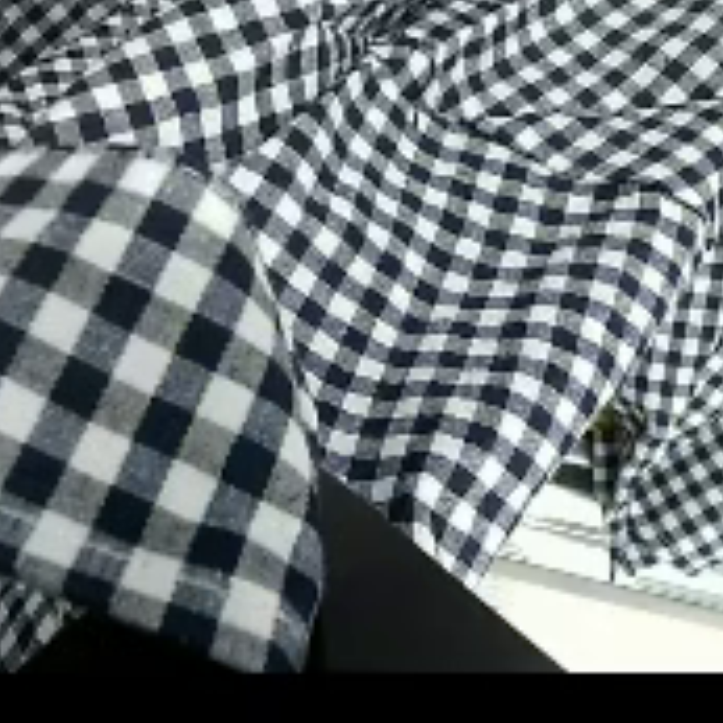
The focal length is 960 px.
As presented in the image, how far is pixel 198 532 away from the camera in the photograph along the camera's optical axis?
0.305ft

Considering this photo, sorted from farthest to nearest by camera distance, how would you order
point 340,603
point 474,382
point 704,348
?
point 704,348
point 474,382
point 340,603

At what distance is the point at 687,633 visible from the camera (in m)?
0.424

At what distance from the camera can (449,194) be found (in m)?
0.272

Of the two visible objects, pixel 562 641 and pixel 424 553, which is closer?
pixel 424 553

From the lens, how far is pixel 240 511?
0.095 metres

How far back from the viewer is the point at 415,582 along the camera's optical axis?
125mm

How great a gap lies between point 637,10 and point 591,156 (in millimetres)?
57

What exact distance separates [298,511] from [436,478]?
0.385 feet

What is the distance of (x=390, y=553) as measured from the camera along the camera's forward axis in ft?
0.444

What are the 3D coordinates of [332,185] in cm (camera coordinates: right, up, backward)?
(-0.8, 4.5, -24.7)

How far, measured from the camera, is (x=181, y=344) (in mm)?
93

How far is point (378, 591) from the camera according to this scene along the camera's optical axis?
124mm

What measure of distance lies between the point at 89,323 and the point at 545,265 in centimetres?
18.4

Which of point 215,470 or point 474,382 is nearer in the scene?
point 215,470

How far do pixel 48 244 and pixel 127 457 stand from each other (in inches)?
0.84

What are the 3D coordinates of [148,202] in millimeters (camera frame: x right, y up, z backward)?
(-21, 16, -93)

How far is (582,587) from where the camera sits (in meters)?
0.422

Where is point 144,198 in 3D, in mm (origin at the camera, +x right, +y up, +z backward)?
(-21, 16, -93)

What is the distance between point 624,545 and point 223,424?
31.5cm

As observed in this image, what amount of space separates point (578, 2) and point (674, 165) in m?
0.065

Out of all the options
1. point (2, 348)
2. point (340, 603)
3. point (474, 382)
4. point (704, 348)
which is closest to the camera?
point (2, 348)

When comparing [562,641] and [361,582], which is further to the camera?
[562,641]
